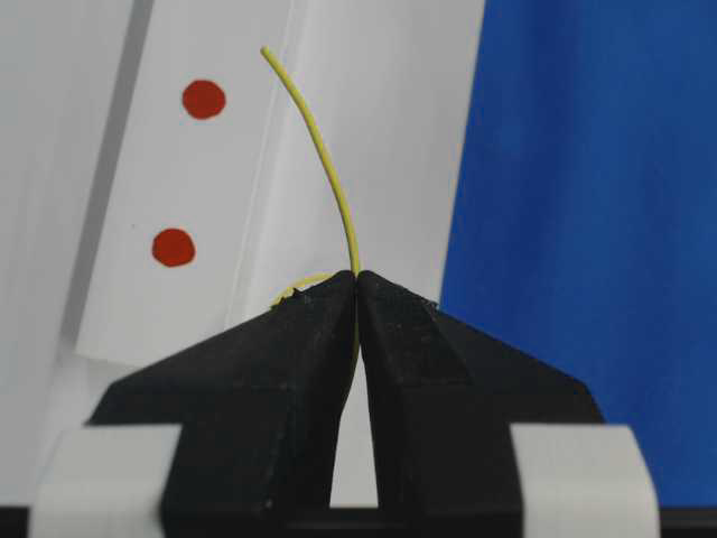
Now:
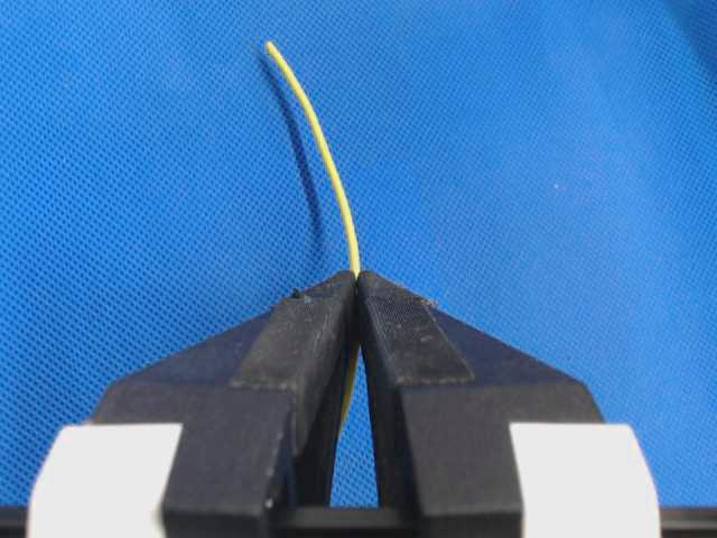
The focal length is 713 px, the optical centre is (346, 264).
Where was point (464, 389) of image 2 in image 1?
on the gripper
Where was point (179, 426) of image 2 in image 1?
on the gripper
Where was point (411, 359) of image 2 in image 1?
on the gripper
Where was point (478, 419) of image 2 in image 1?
on the gripper
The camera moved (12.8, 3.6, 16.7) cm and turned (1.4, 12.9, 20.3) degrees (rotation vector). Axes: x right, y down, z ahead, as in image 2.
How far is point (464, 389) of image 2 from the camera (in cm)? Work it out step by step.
Same point in image 1: it moves with the camera, so can't triangulate
Depth by eye ~ 7.6 cm
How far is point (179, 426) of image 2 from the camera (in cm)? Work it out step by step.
Same point in image 1: it moves with the camera, so can't triangulate
Depth by eye ~ 7.0 cm
